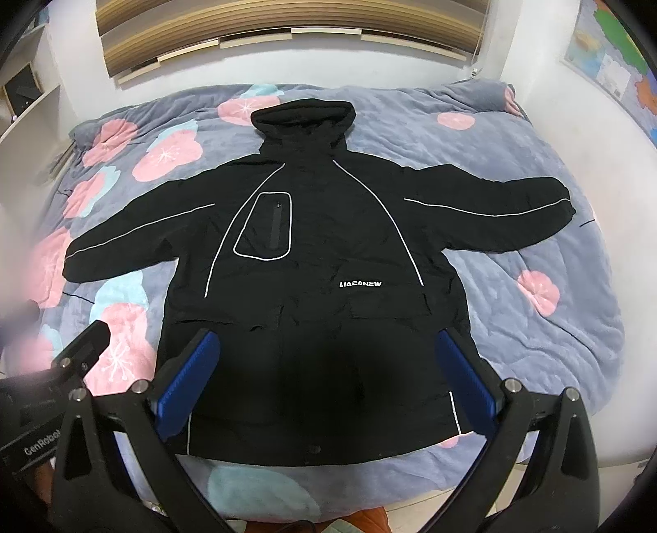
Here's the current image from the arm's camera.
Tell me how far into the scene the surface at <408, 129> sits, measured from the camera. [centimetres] The depth is 71.0 cm.
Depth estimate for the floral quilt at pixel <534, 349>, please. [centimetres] Roughly 36.5 cm from the viewpoint.
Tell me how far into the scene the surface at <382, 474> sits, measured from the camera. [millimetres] It's about 261 mm away.
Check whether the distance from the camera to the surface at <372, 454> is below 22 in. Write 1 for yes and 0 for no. 1
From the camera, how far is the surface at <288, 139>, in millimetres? Depth: 624 mm.
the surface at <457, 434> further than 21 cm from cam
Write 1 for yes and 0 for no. 1
